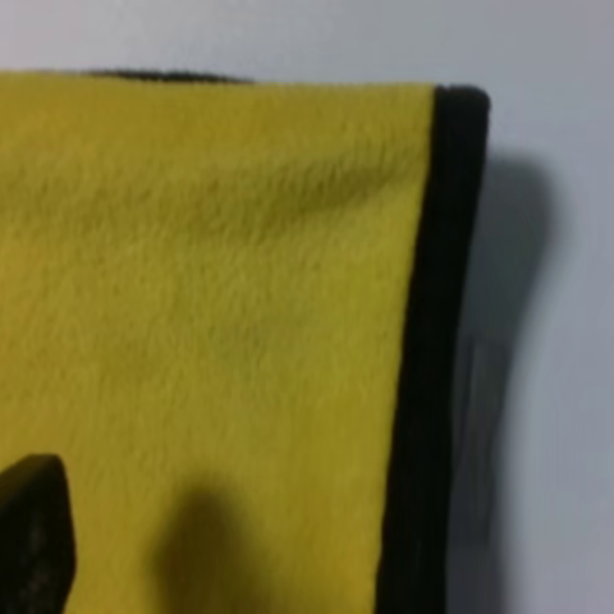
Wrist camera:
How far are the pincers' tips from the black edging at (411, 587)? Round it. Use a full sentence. The distance separating the black edging at (411, 587) from the fingertips is 2 cm.
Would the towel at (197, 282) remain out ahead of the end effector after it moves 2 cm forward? Yes
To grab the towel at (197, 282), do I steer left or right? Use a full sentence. To line up with the towel at (197, 282), the gripper must shift left.
